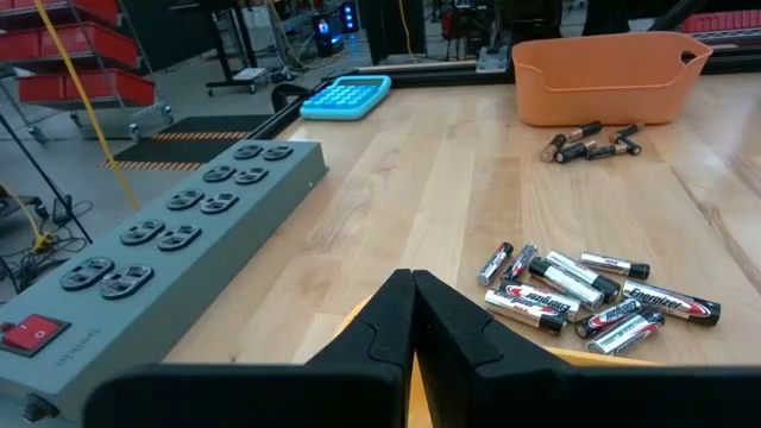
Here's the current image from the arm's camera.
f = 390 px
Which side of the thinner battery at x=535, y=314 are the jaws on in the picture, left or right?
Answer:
left
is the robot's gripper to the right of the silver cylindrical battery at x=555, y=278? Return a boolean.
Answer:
False
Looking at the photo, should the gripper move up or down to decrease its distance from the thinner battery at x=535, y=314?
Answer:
down
